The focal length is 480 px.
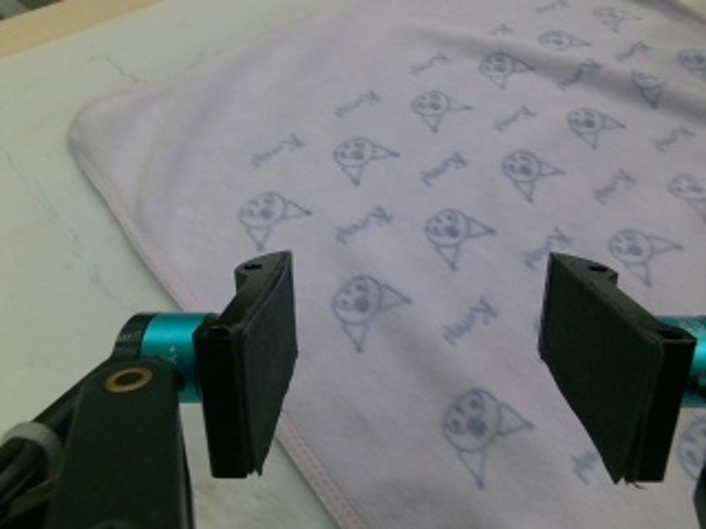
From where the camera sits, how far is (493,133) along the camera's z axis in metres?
0.24

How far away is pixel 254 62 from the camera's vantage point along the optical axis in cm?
27.0

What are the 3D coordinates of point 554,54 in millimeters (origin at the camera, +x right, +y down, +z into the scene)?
(120, -125, 278)

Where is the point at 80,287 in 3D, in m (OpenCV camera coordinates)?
(-0.106, 0.009, 0.190)

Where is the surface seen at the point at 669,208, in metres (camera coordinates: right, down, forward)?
(0.145, -0.026, 0.212)

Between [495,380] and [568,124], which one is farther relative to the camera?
[568,124]

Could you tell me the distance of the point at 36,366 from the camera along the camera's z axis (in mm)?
172

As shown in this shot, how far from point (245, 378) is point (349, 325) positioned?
11.0 cm

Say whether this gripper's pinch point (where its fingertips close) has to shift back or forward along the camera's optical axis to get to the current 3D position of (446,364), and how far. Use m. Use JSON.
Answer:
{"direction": "forward", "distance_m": 0.059}

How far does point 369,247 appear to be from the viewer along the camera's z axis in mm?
200

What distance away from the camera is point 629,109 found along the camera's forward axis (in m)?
0.25

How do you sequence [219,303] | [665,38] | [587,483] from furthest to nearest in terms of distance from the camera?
[665,38] → [219,303] → [587,483]

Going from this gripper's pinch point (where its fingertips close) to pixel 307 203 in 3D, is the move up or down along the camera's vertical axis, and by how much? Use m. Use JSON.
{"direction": "up", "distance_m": 0.034}

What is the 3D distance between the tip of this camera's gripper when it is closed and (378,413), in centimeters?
6.6

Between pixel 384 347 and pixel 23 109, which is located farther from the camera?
pixel 23 109

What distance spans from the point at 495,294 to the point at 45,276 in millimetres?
177

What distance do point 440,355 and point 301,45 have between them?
8.00 inches

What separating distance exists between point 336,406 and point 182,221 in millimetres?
104

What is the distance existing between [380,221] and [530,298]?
70mm

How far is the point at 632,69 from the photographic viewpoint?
271 millimetres

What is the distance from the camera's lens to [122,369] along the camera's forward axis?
6.8 centimetres

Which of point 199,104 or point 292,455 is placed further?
point 199,104

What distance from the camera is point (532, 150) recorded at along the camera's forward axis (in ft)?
0.76

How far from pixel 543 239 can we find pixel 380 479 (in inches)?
4.70

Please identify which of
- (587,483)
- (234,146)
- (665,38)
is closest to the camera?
(587,483)

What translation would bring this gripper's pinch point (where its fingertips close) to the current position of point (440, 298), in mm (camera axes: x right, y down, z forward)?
(20, 6, 73)

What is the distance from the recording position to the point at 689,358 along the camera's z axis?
0.07 m
